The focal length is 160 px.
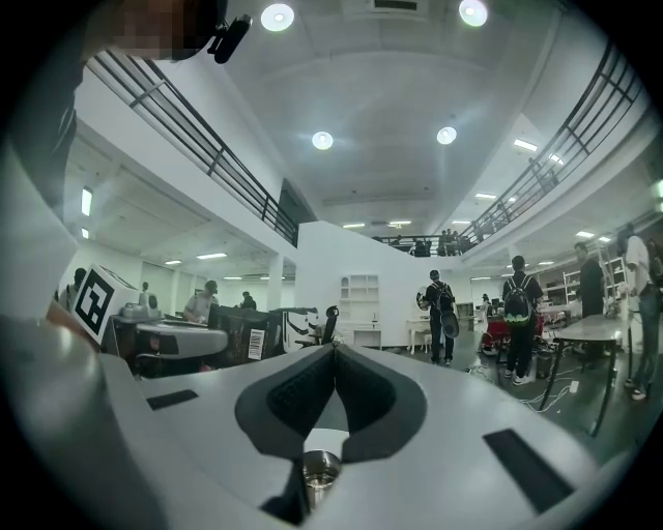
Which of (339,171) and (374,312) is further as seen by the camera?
(339,171)

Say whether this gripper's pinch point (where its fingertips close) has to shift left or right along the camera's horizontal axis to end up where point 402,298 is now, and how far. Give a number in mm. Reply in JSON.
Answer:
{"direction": "right", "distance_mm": 2194}

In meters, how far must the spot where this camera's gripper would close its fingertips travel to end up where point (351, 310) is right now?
4.70

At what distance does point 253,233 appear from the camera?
143.05 inches

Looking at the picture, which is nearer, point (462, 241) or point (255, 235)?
point (255, 235)

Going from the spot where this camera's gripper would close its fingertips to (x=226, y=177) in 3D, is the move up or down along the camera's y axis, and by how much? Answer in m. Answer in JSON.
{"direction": "up", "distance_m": 2.120}

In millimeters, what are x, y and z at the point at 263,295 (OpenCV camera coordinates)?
(-3663, 1583, 7859)

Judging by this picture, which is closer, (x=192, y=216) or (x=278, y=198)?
(x=192, y=216)

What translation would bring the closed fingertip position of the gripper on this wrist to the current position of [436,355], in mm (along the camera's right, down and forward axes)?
(2547, 2139, 2988)

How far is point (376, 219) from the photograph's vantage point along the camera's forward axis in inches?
391.69

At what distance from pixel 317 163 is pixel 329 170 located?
0.67 m

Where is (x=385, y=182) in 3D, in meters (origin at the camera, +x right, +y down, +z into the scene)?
(2.660, -4.153, 7.038)

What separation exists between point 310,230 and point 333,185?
3079 mm

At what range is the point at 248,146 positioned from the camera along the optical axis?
3536 mm

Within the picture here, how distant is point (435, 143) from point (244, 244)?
26.506ft

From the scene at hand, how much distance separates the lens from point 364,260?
4.99 metres

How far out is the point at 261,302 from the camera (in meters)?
7.78

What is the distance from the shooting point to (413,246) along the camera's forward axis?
7.40 meters

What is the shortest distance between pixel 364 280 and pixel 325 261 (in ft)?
4.64

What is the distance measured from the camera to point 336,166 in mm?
6022

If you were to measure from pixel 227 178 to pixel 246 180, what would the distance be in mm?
533

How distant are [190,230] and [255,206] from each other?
6.352 feet

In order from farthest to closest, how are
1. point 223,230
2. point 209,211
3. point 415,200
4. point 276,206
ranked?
point 415,200 > point 276,206 > point 223,230 > point 209,211

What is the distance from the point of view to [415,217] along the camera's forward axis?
31.409 feet

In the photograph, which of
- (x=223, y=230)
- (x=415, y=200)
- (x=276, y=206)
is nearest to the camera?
(x=223, y=230)

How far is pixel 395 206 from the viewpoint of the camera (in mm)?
8678

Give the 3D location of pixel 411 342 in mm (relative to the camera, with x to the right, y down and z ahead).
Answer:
(2317, 2232, 4026)
